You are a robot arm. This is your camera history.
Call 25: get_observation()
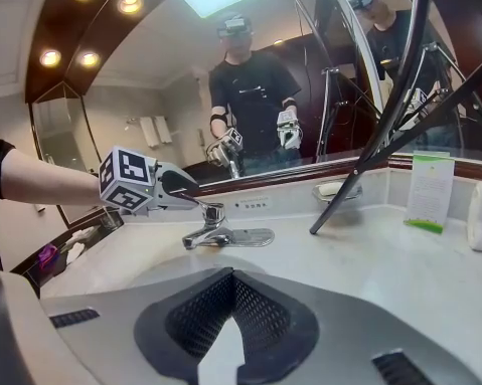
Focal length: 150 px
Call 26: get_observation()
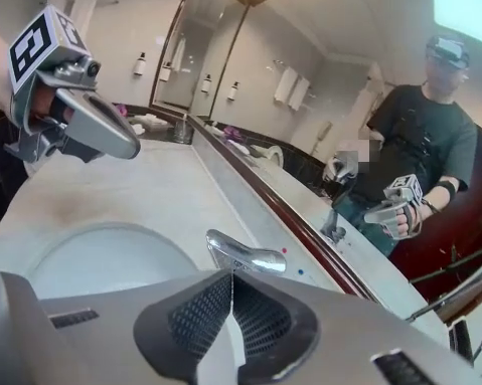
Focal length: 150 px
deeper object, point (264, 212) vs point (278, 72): Point (278, 72)
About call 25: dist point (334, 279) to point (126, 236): 0.808 m
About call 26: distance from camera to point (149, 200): 0.353 m
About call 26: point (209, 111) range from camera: 1.266 m
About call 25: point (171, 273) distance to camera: 0.330 m
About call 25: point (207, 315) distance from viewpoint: 0.076 m
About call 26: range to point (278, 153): 1.565 m
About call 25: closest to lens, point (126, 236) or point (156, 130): Point (126, 236)
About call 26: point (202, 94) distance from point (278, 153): 0.938 m
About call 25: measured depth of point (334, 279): 0.210 m
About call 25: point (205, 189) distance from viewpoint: 0.475 m
